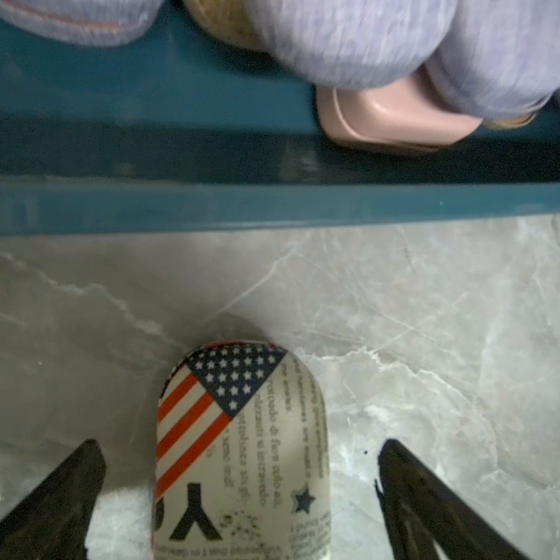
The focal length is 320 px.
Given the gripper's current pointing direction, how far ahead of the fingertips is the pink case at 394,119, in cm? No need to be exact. 7
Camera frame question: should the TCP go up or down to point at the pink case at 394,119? up
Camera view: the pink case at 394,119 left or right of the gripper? right
